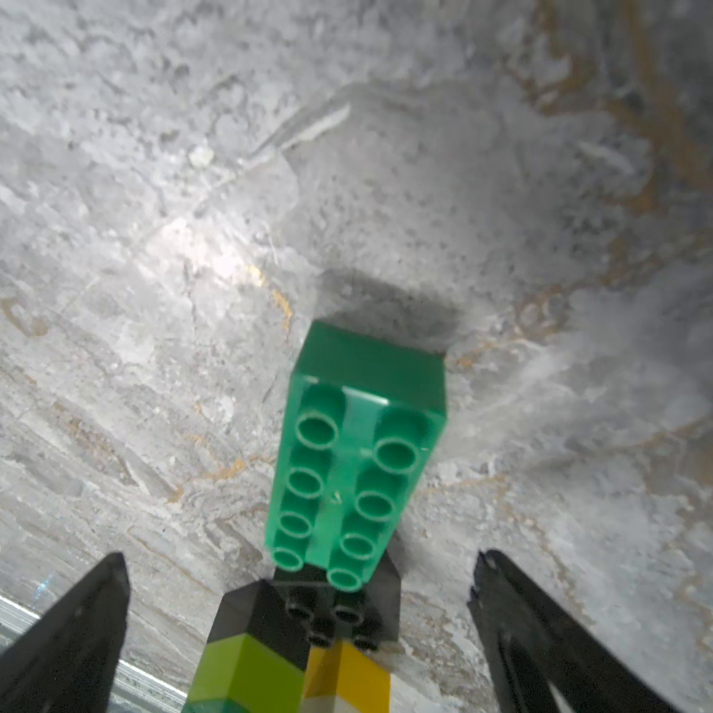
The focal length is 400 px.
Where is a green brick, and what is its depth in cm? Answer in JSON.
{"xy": [366, 409], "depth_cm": 7.9}
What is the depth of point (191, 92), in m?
0.075
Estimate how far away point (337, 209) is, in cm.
8.0
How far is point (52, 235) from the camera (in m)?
0.099
